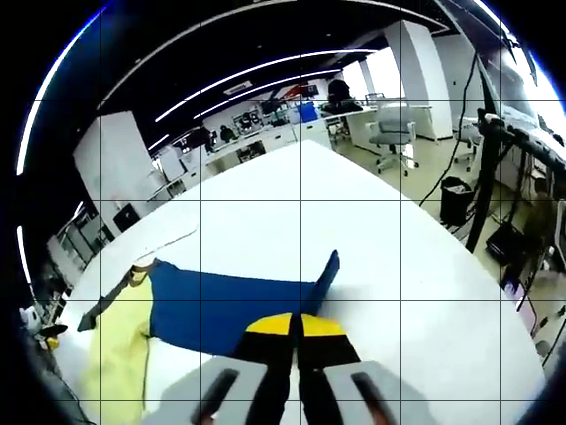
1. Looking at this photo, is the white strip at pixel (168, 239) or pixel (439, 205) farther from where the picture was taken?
pixel (439, 205)
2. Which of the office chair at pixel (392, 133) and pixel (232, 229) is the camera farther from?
office chair at pixel (392, 133)
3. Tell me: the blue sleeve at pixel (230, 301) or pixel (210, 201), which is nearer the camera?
blue sleeve at pixel (230, 301)
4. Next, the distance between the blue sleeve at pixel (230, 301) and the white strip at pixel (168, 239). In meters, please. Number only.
0.375
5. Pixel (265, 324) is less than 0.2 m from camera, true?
yep
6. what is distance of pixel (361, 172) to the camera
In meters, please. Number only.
0.382
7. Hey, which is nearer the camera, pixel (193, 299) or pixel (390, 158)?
pixel (193, 299)
